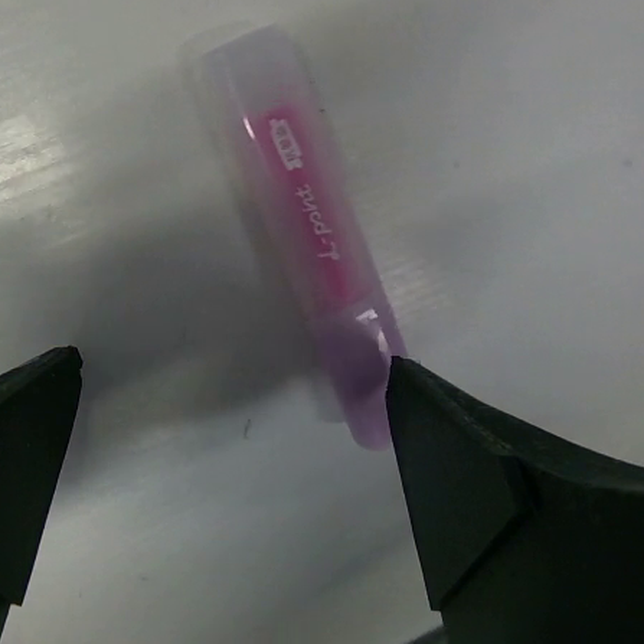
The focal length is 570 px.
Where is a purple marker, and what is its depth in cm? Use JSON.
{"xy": [262, 100], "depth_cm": 14.8}
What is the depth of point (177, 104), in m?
0.14
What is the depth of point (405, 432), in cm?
12.9
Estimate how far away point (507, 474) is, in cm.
7.8
